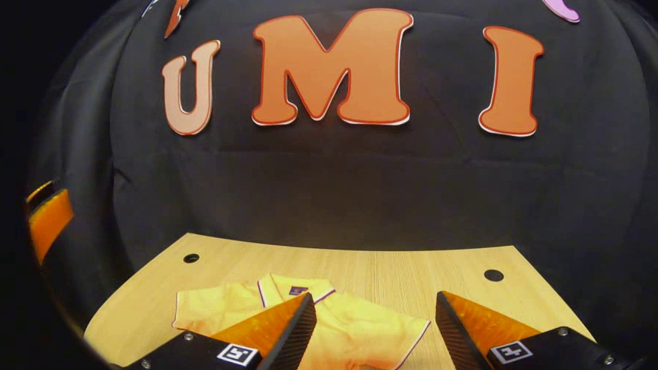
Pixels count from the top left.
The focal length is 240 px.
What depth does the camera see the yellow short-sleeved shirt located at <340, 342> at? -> 30.6 centimetres.
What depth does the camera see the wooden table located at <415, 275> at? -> 47.2 centimetres.
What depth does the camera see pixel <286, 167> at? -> 55.5 centimetres.
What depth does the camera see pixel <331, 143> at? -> 50.4 centimetres.
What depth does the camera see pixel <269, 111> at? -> 50.1 centimetres.
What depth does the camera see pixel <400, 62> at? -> 39.4 centimetres.
